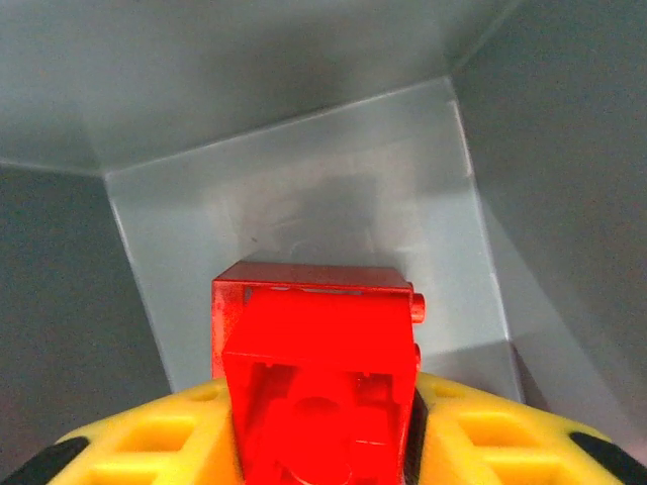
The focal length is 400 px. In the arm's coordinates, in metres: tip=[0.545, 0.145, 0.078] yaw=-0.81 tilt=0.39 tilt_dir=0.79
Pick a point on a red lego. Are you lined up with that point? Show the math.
Red lego: pixel (315, 354)
Going straight down, the gripper lands at: (325, 393)
Offset right in the picture ~ -0.001 m
Offset up in the picture ~ 0.018 m
Picture right, in the arm's axes = (cos(yaw), sin(yaw)) = (cos(-0.81), sin(-0.81)) = (0.689, -0.724)
Picture up, in the arm's axes = (-sin(yaw), cos(yaw)) = (0.724, 0.689)
Move = offset right * picture right + offset up * picture up = -0.001 * (0.689, -0.724) + 0.018 * (0.724, 0.689) = (0.012, 0.013) m
New position = tip + move = (0.545, 0.145) + (0.012, 0.013) = (0.557, 0.158) m
Length of the move = sqrt(0.012**2 + 0.013**2) = 0.018 m
Lined up (within 0.02 m)? 0.018 < 0.02, so yes
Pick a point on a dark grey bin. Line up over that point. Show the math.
Dark grey bin: pixel (303, 232)
Going straight down, the gripper lands at: (325, 393)
Offset right in the picture ~ -0.008 m
Offset up in the picture ~ 0.037 m
Picture right, in the arm's axes = (cos(yaw), sin(yaw)) = (cos(-0.81), sin(-0.81)) = (0.689, -0.724)
Picture up, in the arm's axes = (-sin(yaw), cos(yaw)) = (0.724, 0.689)
Move = offset right * picture right + offset up * picture up = -0.008 * (0.689, -0.724) + 0.037 * (0.724, 0.689) = (0.021, 0.031) m
New position = tip + move = (0.545, 0.145) + (0.021, 0.031) = (0.566, 0.176) m
Length of the move = sqrt(0.021**2 + 0.031**2) = 0.037 m
Lined up to begin with (within 0.02 m)? 0.037 >= 0.02, so no
